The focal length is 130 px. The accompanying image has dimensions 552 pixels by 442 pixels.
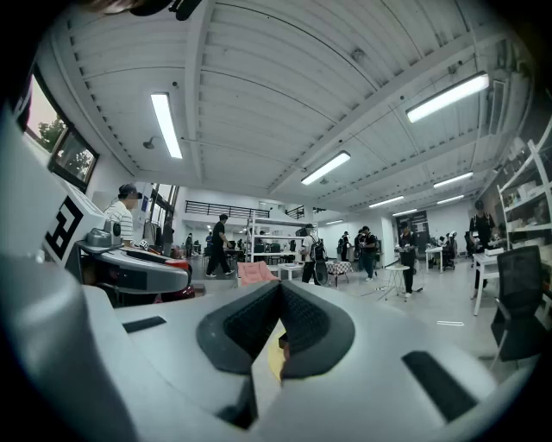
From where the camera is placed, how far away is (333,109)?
1.384 meters

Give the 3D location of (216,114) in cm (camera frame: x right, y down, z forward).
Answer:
(-87.9, -147.6, 146.2)

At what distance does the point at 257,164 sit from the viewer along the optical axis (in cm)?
278.5

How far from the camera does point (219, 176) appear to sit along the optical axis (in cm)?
324.7

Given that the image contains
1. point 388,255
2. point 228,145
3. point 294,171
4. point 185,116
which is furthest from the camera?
point 388,255

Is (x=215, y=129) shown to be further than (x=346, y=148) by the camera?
No

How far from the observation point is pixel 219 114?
1472 millimetres

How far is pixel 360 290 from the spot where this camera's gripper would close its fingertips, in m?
3.786

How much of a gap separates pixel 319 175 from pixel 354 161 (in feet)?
3.002

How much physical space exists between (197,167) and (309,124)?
7.808ft

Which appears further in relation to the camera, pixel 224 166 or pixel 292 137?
pixel 224 166

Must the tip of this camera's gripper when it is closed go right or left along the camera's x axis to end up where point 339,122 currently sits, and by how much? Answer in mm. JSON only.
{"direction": "right", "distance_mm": 902}

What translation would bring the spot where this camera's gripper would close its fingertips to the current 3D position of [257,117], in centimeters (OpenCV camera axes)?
(-29.9, -149.8, 148.9)

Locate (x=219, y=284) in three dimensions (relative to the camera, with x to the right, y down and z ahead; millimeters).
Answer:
(-1557, 1746, 3040)

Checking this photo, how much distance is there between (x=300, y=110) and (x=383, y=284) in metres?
4.365

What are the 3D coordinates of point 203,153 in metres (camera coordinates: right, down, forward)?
(-1.546, -1.327, 2.288)

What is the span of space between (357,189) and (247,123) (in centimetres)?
328.8

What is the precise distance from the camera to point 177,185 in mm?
3097

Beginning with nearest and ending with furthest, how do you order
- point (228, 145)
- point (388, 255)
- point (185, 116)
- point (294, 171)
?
point (185, 116) → point (228, 145) → point (294, 171) → point (388, 255)

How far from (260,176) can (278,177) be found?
17.86 inches

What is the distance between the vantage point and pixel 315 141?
2032 millimetres

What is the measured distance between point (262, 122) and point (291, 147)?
73.5 cm

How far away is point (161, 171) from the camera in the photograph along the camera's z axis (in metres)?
2.726

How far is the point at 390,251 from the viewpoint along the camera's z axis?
179.71 inches

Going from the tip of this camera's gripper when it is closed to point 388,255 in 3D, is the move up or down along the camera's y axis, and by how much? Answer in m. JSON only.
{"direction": "down", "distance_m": 1.582}

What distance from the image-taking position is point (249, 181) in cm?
360.3
